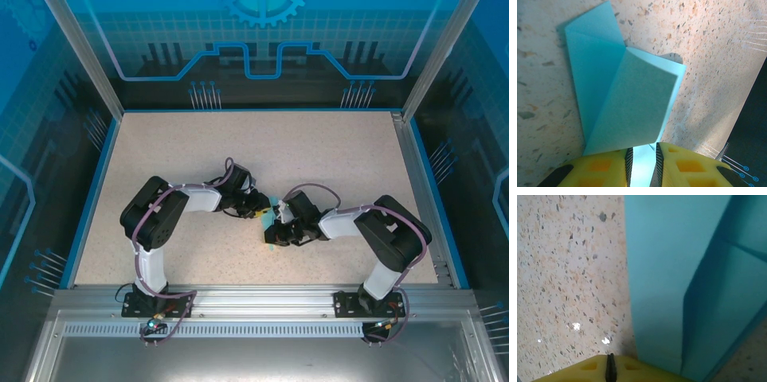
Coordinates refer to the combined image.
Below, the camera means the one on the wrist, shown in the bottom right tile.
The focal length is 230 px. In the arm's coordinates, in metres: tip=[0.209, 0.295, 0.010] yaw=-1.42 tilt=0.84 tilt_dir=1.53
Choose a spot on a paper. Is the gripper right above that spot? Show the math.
Paper: pixel (677, 226)
Going straight down, the gripper lands at: (619, 361)
Offset right in the picture ≈ 0.026 m
Offset up in the picture ≈ 0.058 m
Picture right, in the arm's axes = (cos(yaw), sin(yaw)) = (cos(-1.42), sin(-1.42)) = (0.150, -0.989)
Picture up, in the arm's axes = (-sin(yaw), cos(yaw)) = (0.989, 0.150)
Move = offset right * picture right + offset up * picture up = 0.026 * (0.150, -0.989) + 0.058 * (0.989, 0.150) = (0.061, -0.017) m
New position = tip + move = (0.209, 0.295) + (0.061, -0.017) = (0.270, 0.278) m
Distance to move = sqrt(0.061^2 + (-0.017)^2) = 0.063 m
Lined up (within 0.02 m)? 0.063 >= 0.02, so no
